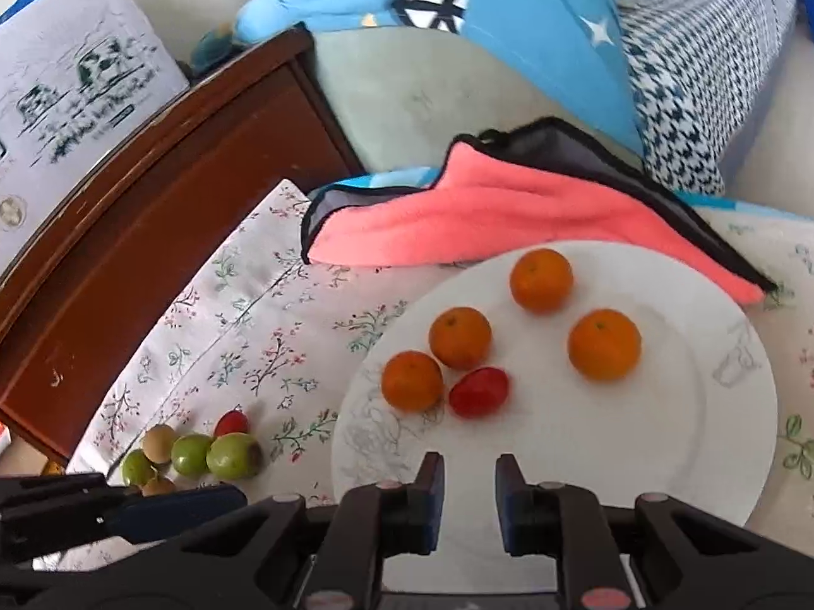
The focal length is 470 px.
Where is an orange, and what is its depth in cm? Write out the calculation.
Pixel: (604, 341)
Endpoints: (579, 371), (630, 320)
Span in the image = sqrt((630 - 579)**2 + (371 - 320)**2) = 72 px
Real span ~ 3.2 cm
Depth = focal length * real span / span in the image = 470 * 3.2 / 72 = 20.9 cm
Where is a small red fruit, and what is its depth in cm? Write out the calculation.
Pixel: (478, 395)
Endpoints: (450, 406), (509, 379)
Span in the image = sqrt((509 - 450)**2 + (406 - 379)**2) = 65 px
Real span ~ 2.9 cm
Depth = focal length * real span / span in the image = 470 * 2.9 / 65 = 21.0 cm
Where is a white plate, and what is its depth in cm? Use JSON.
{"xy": [688, 426], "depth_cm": 17.9}
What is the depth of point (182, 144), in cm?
34.1
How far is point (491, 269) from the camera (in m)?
0.273
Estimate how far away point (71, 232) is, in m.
0.276
